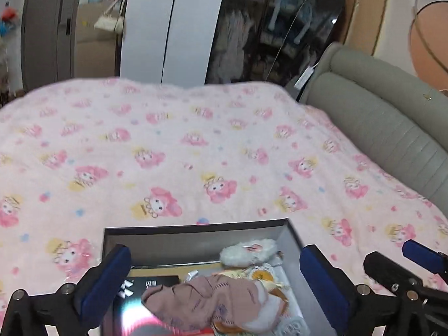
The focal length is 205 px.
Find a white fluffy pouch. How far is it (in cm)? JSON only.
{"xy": [248, 253], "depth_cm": 30.5}
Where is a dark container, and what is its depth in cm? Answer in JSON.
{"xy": [294, 236], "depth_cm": 31.3}
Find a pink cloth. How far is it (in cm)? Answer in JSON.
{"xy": [202, 296], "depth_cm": 25.3}
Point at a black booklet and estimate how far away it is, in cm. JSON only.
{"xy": [147, 283], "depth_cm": 26.4}
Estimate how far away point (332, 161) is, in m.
0.595
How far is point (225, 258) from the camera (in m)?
0.298
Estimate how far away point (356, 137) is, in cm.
77.7
